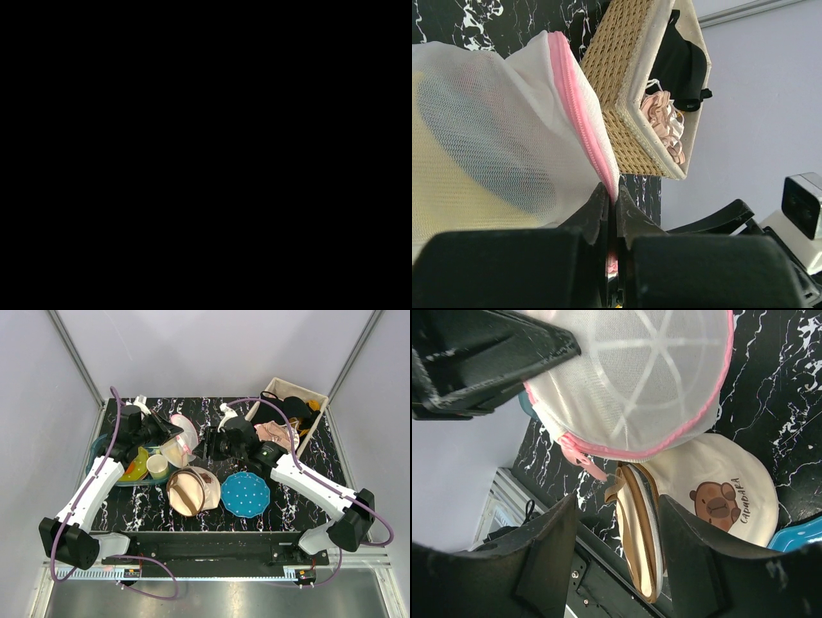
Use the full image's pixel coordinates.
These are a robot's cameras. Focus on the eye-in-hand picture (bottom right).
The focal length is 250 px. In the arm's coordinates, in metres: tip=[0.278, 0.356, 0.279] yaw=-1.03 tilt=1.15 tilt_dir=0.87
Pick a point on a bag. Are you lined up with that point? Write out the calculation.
Bag: at (649, 374)
Going straight down, the gripper lands at: (703, 502)
Error right in the image ≈ 0.019 m (measured parallel to the ground, though from here the point appears left of the landing spot)
Error up in the image ≈ 0.078 m
Image right, in the arm's axes = (cos(yaw), sin(yaw)) = (cos(-1.03), sin(-1.03)) = (0.515, -0.857)
Image up, in the arm's axes = (-sin(yaw), cos(yaw)) = (0.857, 0.515)
Move = error right · image right + error up · image up = 0.019 · (0.515, -0.857) + 0.078 · (0.857, 0.515) = (0.077, 0.024) m
Goal = tip + move = (0.278, 0.356) + (0.077, 0.024) = (0.355, 0.380) m
Length of the move = √(0.077² + 0.024²) = 0.081 m
Lined up (within 0.02 m)? 0.081 ≥ 0.02, so no
